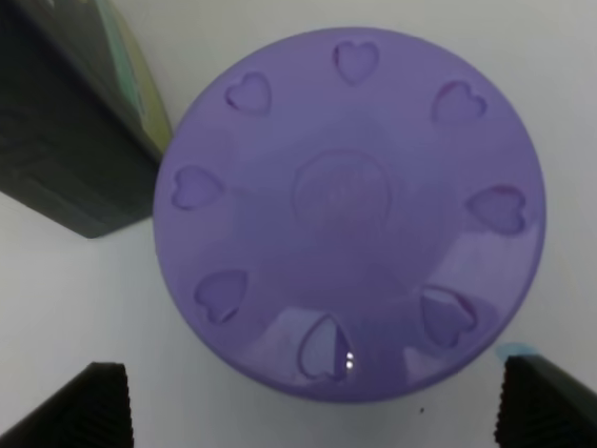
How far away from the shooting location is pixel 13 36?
0.103 meters

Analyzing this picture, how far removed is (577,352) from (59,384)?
0.471 feet

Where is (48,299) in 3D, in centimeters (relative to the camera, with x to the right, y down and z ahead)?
(-7.4, 2.2, 19.1)

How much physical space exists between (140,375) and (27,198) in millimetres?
60

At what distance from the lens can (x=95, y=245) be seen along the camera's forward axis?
0.639 ft

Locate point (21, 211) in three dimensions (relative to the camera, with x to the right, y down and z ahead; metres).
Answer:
(-0.087, -0.004, 0.202)

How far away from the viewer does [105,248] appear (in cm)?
19.4

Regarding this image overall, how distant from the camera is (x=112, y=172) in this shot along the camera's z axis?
0.157 m

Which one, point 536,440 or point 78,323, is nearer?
point 536,440

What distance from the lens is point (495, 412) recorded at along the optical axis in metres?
0.171

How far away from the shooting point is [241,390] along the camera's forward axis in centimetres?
17.9

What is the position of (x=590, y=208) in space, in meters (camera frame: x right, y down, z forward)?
(0.083, -0.004, 0.185)

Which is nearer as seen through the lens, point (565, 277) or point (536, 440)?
point (536, 440)

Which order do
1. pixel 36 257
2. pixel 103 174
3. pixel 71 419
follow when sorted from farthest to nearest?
pixel 36 257, pixel 103 174, pixel 71 419

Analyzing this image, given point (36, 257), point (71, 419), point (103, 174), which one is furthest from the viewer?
point (36, 257)

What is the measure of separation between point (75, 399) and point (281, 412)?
0.084 m

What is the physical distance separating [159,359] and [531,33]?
0.150 metres

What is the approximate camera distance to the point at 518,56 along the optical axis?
20.0 centimetres

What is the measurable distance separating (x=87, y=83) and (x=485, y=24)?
0.133 metres

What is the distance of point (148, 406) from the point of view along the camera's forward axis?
0.180 m

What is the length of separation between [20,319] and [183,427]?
59 mm

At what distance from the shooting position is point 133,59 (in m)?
0.185

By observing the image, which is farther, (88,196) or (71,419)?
(88,196)
